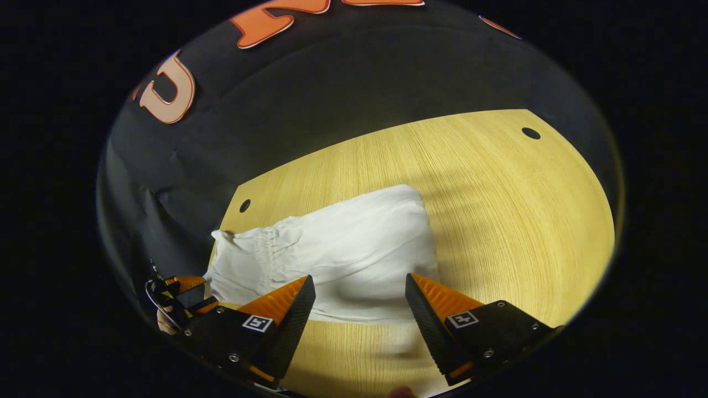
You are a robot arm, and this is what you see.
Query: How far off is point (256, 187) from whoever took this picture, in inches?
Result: It's roughly 21.0 inches from the lens.
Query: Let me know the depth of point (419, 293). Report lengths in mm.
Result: Looks like 108 millimetres.
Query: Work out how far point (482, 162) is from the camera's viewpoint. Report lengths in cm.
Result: Close to 27.0 centimetres.
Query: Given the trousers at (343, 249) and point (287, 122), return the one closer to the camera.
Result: The trousers at (343, 249) is nearer the lens.
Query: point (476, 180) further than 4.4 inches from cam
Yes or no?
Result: yes
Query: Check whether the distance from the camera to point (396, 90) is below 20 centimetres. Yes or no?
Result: no
